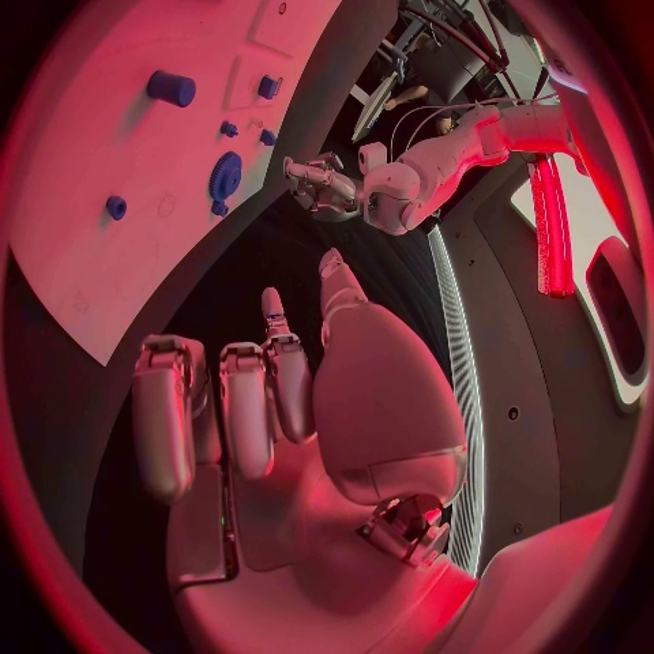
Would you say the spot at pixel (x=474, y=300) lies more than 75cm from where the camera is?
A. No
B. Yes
B.
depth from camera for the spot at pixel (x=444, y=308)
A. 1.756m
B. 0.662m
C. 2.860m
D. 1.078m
A.
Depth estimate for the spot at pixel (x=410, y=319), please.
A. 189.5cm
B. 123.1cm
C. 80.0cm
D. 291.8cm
B.
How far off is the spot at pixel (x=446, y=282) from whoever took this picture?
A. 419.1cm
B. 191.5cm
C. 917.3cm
B.
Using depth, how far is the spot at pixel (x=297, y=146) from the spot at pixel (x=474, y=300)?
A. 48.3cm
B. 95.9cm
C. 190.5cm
C.
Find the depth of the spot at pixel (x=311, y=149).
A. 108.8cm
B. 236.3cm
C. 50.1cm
C.
